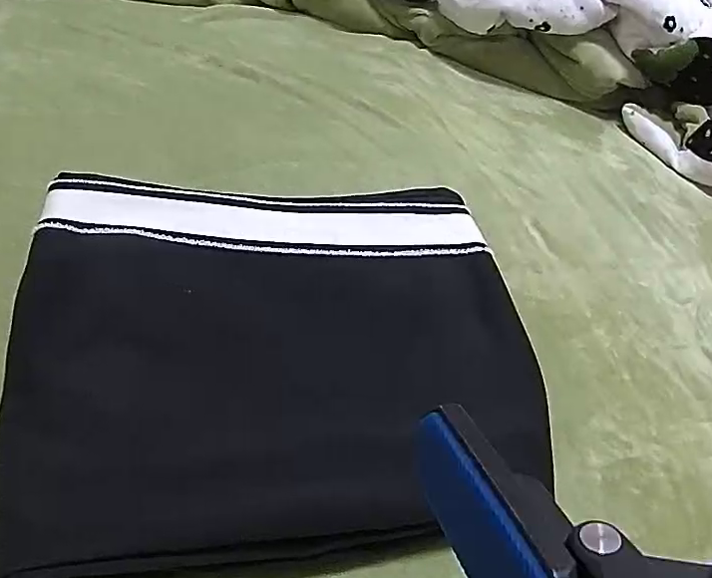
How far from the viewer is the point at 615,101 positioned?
0.954m

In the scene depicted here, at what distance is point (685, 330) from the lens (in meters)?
0.589

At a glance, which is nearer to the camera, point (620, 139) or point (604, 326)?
point (604, 326)

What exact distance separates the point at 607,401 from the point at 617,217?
315 millimetres

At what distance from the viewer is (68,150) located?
0.515 meters

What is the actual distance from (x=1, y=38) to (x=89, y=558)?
692mm

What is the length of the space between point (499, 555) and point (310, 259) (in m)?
0.338

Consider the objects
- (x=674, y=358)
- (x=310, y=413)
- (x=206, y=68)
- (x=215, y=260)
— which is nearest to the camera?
(x=310, y=413)

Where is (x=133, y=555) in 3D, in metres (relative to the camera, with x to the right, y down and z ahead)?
(-0.095, 0.125, 0.250)

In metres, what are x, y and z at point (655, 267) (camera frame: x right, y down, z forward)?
(0.356, -0.018, 0.660)

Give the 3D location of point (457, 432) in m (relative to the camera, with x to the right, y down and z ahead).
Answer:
(0.020, 0.026, 0.112)

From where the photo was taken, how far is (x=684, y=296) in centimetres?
63.6

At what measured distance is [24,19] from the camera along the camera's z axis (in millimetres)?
693

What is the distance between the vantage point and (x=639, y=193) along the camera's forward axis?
0.794 m

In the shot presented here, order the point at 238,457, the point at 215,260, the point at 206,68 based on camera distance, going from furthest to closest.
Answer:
the point at 206,68 → the point at 215,260 → the point at 238,457

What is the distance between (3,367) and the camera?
0.338 meters

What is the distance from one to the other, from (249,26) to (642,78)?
65.5 cm

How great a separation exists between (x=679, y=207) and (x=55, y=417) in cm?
83.8

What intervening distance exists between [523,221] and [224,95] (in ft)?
1.183

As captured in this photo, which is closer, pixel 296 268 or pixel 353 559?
pixel 353 559

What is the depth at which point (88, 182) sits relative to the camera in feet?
1.323

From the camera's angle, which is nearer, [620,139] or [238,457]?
[238,457]

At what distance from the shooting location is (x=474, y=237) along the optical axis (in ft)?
1.513
